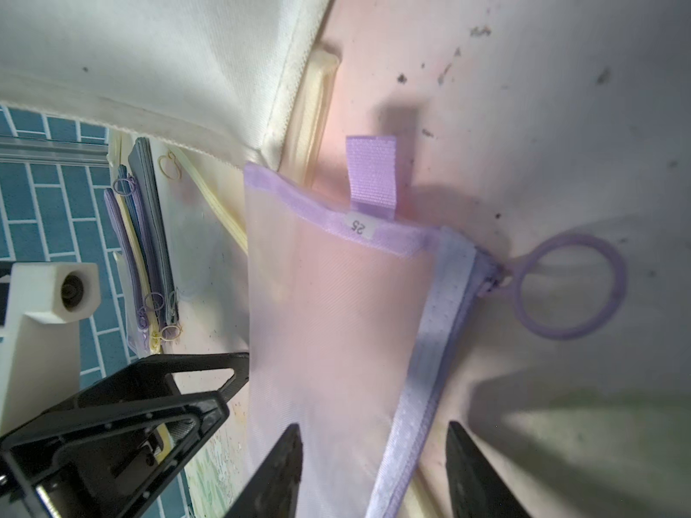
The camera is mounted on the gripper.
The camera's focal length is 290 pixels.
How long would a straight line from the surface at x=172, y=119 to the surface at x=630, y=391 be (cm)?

approx 16.6 centimeters

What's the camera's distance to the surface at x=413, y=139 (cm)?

I'd estimate 9.5 centimeters.

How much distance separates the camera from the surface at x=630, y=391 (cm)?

The surface at x=630, y=391 sits about 6.1 centimeters away.

